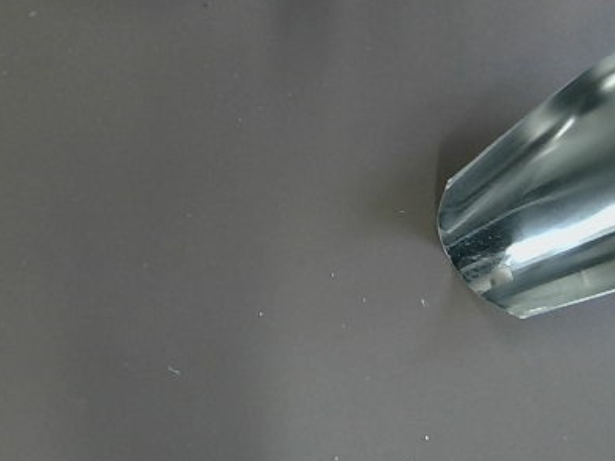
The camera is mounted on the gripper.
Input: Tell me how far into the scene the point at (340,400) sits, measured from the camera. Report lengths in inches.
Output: Roughly 13.4 inches.
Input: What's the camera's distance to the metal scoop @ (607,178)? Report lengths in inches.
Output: It's 12.1 inches away.
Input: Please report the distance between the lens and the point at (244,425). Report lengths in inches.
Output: 13.4 inches.
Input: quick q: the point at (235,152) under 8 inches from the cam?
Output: no
